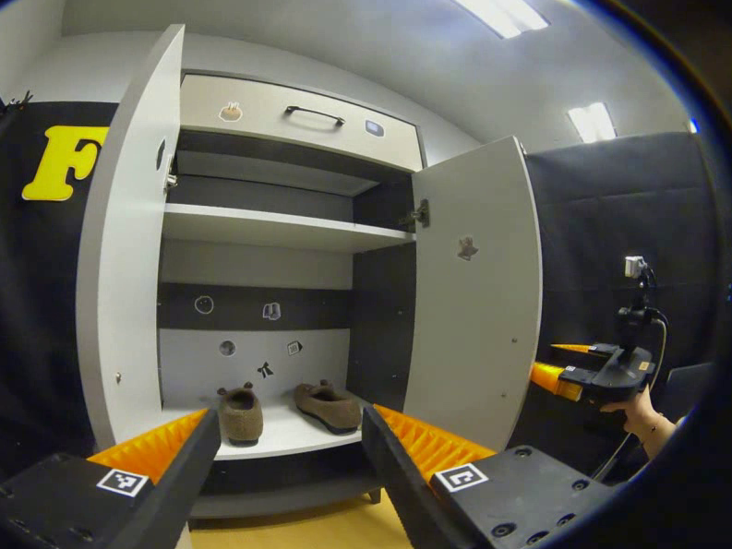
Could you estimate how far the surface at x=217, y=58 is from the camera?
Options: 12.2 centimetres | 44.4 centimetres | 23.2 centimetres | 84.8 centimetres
84.8 centimetres
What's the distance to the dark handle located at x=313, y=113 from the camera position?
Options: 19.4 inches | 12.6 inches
19.4 inches
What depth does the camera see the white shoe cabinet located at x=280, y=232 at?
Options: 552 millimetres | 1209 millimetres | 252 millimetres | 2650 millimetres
552 millimetres
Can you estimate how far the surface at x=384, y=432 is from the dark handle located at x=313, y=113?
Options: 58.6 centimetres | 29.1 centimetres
58.6 centimetres
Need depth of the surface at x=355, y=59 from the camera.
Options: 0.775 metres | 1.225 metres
1.225 metres
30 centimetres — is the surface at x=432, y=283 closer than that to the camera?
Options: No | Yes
No
